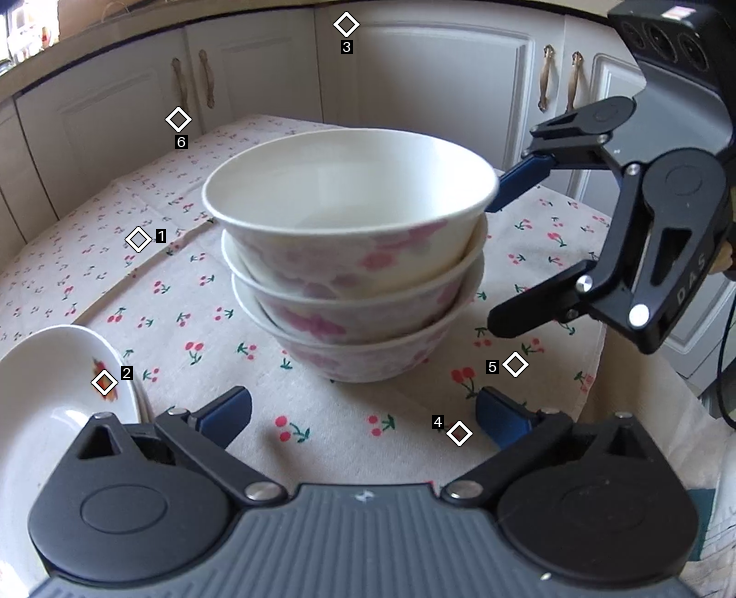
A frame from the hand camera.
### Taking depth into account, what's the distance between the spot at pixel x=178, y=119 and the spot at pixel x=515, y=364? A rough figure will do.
Straight line: 77 centimetres.

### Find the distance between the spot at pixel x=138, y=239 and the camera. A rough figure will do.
I'd say 27 centimetres.

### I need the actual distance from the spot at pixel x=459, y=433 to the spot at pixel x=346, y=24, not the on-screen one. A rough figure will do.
Close to 91 centimetres.

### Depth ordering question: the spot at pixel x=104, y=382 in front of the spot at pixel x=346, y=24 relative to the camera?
Yes

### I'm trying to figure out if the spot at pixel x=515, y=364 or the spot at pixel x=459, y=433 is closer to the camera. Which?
The spot at pixel x=459, y=433, I think.

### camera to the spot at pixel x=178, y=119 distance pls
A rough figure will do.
It's about 57 centimetres away.

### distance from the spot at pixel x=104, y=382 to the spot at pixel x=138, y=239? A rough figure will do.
19 centimetres or so.

